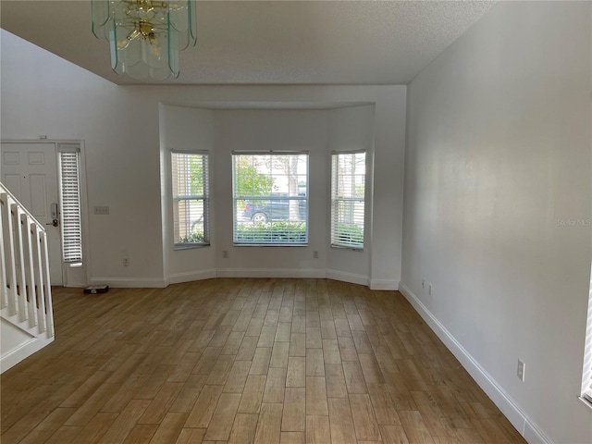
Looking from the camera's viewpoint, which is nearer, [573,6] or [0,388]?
[573,6]

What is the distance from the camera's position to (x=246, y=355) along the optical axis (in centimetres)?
325

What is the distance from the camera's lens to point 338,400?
258cm

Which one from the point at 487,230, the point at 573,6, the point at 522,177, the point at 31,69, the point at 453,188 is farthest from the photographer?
the point at 31,69

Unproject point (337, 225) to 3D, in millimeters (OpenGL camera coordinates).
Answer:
(627, -49, -5656)

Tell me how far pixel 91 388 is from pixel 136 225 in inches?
112

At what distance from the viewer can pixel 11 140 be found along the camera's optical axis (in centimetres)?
510

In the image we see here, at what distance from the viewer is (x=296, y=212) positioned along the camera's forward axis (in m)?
5.79

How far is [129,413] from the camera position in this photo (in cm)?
242

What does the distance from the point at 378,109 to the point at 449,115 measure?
165cm

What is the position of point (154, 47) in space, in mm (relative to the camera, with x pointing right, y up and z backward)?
(-722, 886, -1888)

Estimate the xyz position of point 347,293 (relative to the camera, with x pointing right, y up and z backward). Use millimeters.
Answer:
(696, -972, -5035)

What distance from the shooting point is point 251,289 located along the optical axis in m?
5.22

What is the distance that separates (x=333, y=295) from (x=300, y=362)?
6.22 ft

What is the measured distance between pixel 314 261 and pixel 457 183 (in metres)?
2.98

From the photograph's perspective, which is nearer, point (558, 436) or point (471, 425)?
point (558, 436)

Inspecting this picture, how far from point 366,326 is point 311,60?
285cm

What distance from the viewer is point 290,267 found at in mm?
5859

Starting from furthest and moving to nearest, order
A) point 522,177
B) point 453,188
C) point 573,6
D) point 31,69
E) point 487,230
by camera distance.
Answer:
point 31,69
point 453,188
point 487,230
point 522,177
point 573,6

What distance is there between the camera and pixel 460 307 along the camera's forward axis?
3.17m

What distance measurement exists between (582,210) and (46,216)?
5939mm

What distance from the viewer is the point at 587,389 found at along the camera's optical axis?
1736mm

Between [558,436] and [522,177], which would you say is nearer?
[558,436]
